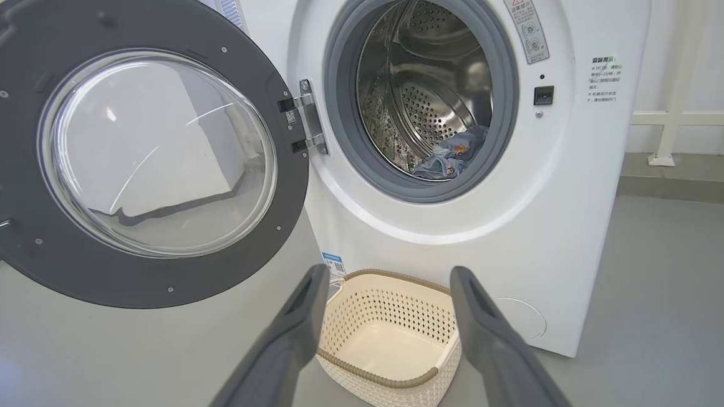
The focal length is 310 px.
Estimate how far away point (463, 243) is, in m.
0.487
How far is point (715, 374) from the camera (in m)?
0.431
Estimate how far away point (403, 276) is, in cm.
58.6
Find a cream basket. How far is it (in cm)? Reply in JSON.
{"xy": [386, 337], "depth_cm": 62.3}
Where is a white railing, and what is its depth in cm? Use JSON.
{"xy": [686, 118], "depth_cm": 76.8}
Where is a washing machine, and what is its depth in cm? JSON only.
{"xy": [561, 205], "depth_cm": 37.8}
